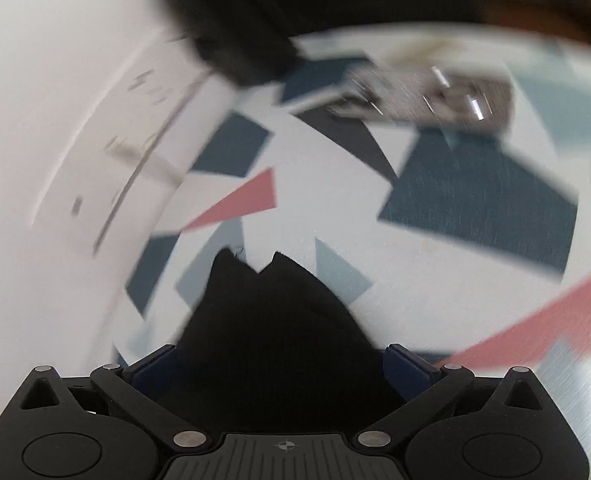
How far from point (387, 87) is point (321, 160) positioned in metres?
0.098

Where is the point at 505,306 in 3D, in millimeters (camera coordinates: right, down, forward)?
(128, 36, 159)

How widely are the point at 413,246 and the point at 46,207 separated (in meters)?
0.375

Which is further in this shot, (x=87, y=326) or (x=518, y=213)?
(x=87, y=326)

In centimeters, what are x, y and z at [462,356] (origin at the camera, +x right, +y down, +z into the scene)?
(10.0, 6.6, 16.1)

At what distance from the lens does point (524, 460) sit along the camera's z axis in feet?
0.125

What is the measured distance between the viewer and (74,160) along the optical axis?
0.295 metres

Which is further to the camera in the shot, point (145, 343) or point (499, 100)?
point (145, 343)

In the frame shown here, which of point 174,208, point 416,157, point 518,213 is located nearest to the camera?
point 518,213

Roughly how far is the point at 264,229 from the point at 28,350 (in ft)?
1.142

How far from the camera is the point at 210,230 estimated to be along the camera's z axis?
325 millimetres

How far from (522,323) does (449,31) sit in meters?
0.323

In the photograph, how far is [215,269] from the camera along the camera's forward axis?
11.23 inches

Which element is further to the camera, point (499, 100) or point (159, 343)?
point (159, 343)

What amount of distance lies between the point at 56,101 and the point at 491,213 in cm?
42.8

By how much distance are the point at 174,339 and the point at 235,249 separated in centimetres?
10.8

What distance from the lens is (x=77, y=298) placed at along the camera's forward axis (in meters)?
0.335

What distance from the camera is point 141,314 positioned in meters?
0.335

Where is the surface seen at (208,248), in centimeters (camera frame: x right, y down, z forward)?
(-8.8, 0.7, 31.5)

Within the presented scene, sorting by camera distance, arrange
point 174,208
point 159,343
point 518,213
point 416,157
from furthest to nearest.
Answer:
point 174,208 → point 159,343 → point 416,157 → point 518,213

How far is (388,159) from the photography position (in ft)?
0.812

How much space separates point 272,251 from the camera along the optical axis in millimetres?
269

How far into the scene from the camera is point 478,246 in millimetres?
183
